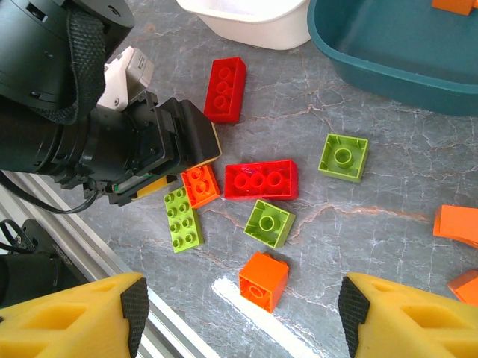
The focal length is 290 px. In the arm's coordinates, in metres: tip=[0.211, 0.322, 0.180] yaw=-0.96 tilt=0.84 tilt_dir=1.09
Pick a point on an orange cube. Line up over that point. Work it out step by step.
Orange cube: at (464, 286)
Going straight down, the gripper lands at: (335, 267)
Error right in the picture: about 0.079 m
Error up in the picture: about -0.009 m
Picture right, in the arm's axes = (cos(yaw), sin(yaw)) = (cos(-0.96), sin(-0.96)) = (0.574, -0.819)
Picture up, in the arm's axes = (-sin(yaw), cos(yaw)) = (0.819, 0.574)
Move = error right * picture right + error up * picture up = 0.079 * (0.574, -0.819) + (-0.009) * (0.819, 0.574) = (0.038, -0.070) m
New position = tip + move = (0.211, 0.322) + (0.038, -0.070) = (0.249, 0.252) m
Length of the move = sqrt(0.038^2 + (-0.070)^2) = 0.080 m
Lined up before the move (within 0.02 m)? 0.080 >= 0.02, so no
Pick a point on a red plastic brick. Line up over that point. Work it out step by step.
Red plastic brick: at (222, 106)
Going straight down, the gripper lands at: (335, 267)
Error right in the picture: about -0.092 m
Error up in the picture: about 0.154 m
Picture right, in the arm's axes = (cos(yaw), sin(yaw)) = (cos(-0.96), sin(-0.96)) = (0.574, -0.819)
Picture up, in the arm's axes = (-sin(yaw), cos(yaw)) = (0.819, 0.574)
Move = error right * picture right + error up * picture up = -0.092 * (0.574, -0.819) + 0.154 * (0.819, 0.574) = (0.073, 0.164) m
New position = tip + move = (0.211, 0.322) + (0.073, 0.164) = (0.284, 0.486) m
Length of the move = sqrt(0.073^2 + 0.164^2) = 0.180 m
Lined up before the move (within 0.02 m)? 0.180 >= 0.02, so no
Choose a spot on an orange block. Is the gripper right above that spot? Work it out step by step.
Orange block: at (263, 277)
Going straight down, the gripper lands at: (335, 267)
Error right in the picture: about -0.052 m
Error up in the picture: about -0.008 m
Picture right, in the arm's axes = (cos(yaw), sin(yaw)) = (cos(-0.96), sin(-0.96)) = (0.574, -0.819)
Picture up, in the arm's axes = (-sin(yaw), cos(yaw)) = (0.819, 0.574)
Move = error right * picture right + error up * picture up = -0.052 * (0.574, -0.819) + (-0.008) * (0.819, 0.574) = (-0.036, 0.038) m
New position = tip + move = (0.211, 0.322) + (-0.036, 0.038) = (0.175, 0.360) m
Length of the move = sqrt((-0.036)^2 + 0.038^2) = 0.052 m
Lined up (within 0.02 m)? 0.052 >= 0.02, so no
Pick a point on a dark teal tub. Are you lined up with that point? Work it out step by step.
Dark teal tub: at (407, 51)
Going straight down, the gripper lands at: (335, 267)
Error right in the picture: about 0.074 m
Error up in the picture: about 0.175 m
Picture right, in the arm's axes = (cos(yaw), sin(yaw)) = (cos(-0.96), sin(-0.96)) = (0.574, -0.819)
Picture up, in the arm's axes = (-sin(yaw), cos(yaw)) = (0.819, 0.574)
Move = error right * picture right + error up * picture up = 0.074 * (0.574, -0.819) + 0.175 * (0.819, 0.574) = (0.186, 0.040) m
New position = tip + move = (0.211, 0.322) + (0.186, 0.040) = (0.397, 0.362) m
Length of the move = sqrt(0.186^2 + 0.040^2) = 0.190 m
Lined up (within 0.02 m)? 0.190 >= 0.02, so no
